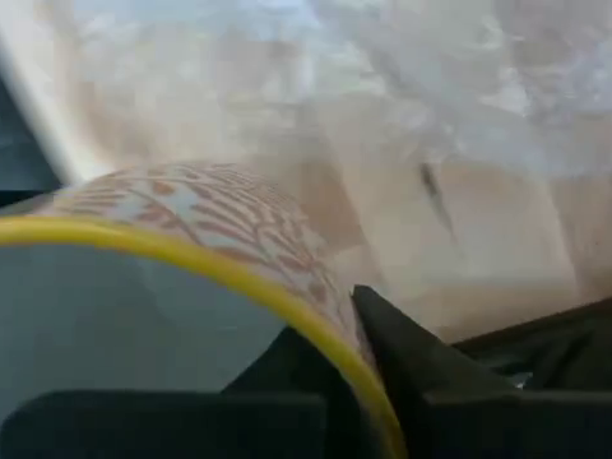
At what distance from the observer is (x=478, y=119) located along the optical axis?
0.201 m

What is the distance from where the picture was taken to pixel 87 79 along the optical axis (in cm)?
23.3

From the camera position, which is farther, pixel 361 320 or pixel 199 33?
pixel 199 33

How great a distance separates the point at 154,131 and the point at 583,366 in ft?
0.850

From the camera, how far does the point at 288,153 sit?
0.223 m

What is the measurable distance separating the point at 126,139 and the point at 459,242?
0.196 meters

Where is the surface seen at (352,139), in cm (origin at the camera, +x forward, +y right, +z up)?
(21.5, 2.4, 4.7)

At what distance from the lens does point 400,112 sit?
207 mm

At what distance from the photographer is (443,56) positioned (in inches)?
7.71

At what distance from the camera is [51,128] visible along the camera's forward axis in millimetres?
246

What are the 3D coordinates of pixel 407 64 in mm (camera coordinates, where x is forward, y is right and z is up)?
(200, 49, 80)

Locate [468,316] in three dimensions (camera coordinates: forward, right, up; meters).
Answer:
(0.229, 0.089, -0.048)

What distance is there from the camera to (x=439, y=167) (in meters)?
0.211

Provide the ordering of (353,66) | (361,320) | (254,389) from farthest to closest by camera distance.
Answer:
(353,66) → (361,320) → (254,389)

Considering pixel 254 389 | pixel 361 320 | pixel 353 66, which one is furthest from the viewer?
pixel 353 66

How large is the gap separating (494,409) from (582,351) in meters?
0.213

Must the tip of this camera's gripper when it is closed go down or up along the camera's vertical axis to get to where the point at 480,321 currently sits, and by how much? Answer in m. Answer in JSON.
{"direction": "down", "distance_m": 0.032}

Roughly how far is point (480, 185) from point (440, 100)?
0.047 meters

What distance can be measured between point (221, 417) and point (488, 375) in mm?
45

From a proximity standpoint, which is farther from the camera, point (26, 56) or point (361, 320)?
point (26, 56)

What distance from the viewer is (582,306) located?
21.5cm

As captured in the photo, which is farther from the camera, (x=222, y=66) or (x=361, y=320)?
(x=222, y=66)

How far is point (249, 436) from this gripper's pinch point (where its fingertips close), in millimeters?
76

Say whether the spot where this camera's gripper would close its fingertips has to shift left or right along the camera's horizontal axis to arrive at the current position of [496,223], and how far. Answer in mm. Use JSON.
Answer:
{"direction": "right", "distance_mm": 89}

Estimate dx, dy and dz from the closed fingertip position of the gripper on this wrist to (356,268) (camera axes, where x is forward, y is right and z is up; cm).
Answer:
(12.4, 2.0, -0.3)

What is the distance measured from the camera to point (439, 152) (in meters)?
0.209

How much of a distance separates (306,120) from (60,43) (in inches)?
5.83
